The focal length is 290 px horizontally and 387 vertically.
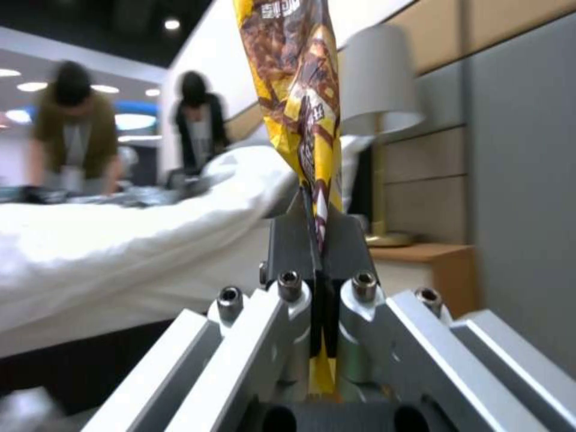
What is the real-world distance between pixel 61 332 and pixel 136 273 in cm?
17.4

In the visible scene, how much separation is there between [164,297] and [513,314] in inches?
40.37

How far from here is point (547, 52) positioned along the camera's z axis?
803 mm

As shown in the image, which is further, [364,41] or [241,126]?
[241,126]

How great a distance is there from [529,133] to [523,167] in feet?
0.241

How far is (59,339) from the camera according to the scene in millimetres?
635

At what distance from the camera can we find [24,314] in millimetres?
585

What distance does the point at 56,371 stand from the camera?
2.087ft

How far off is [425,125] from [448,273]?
1.501ft

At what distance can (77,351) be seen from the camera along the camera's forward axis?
66.3 centimetres

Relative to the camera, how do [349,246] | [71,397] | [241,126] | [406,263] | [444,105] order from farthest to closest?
[241,126] → [444,105] → [406,263] → [71,397] → [349,246]

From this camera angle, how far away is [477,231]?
962mm

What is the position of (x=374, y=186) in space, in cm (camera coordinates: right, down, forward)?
(36.4, -9.3, 126.1)

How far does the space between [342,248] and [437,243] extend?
1083 millimetres

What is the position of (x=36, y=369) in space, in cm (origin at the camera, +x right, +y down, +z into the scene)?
(-53.8, 24.6, 61.4)

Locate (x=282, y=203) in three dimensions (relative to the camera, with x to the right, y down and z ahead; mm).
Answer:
(-24, -34, 1063)

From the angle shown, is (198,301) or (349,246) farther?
(198,301)

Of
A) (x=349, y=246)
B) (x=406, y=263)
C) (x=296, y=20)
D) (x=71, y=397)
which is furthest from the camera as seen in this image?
(x=406, y=263)

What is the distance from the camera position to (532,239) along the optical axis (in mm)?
846

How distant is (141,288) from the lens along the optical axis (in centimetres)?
72.2

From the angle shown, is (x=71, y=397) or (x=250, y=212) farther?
(x=250, y=212)

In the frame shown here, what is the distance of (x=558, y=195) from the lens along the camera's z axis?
31.38 inches

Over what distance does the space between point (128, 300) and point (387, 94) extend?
33.14 inches
